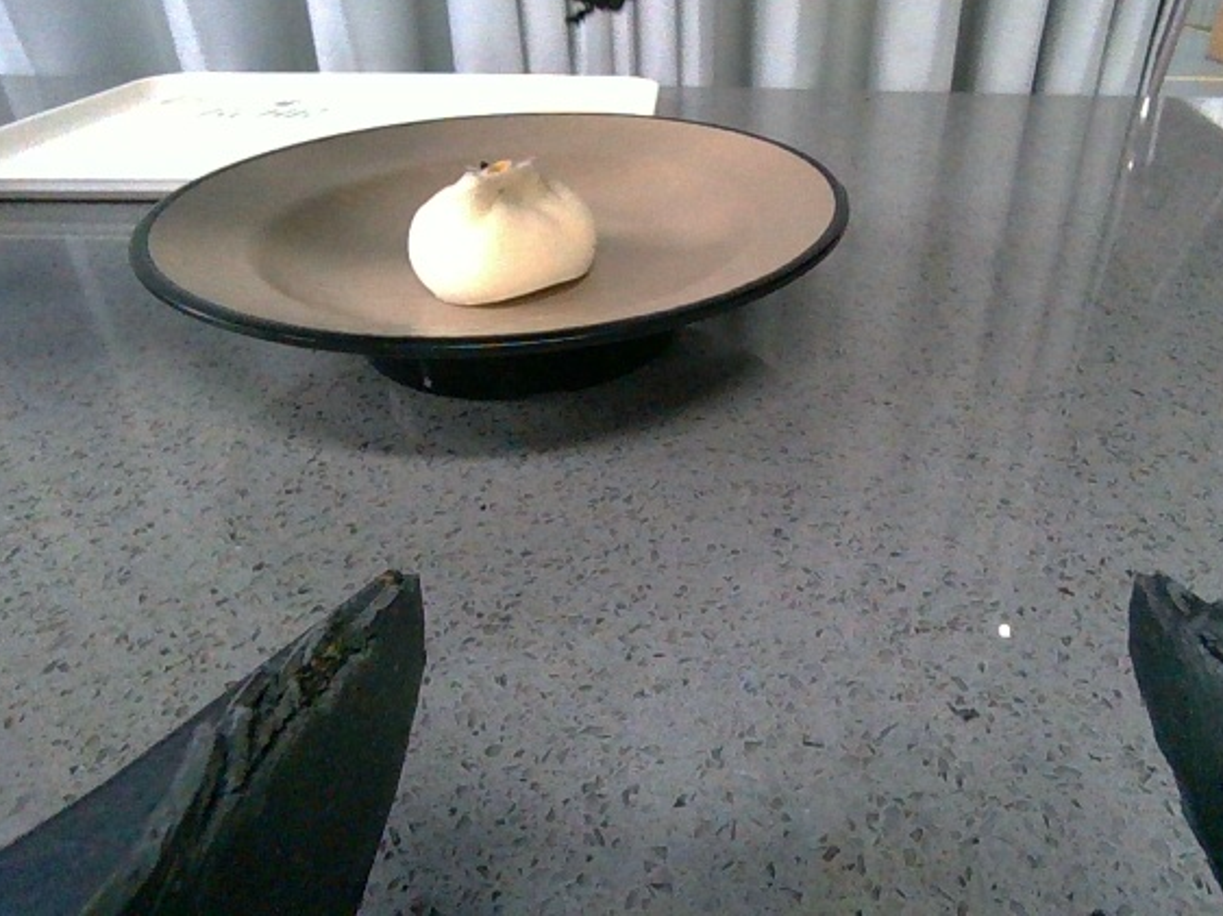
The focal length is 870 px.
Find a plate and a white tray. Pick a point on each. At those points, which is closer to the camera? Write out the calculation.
Plate: pixel (283, 246), depth ≈ 29.8 cm
White tray: pixel (144, 138), depth ≈ 53.9 cm
Comparison: 29.8 < 53.9
Closer to the camera: plate
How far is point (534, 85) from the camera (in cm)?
66.2
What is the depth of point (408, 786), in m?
0.148
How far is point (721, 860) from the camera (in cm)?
13.7
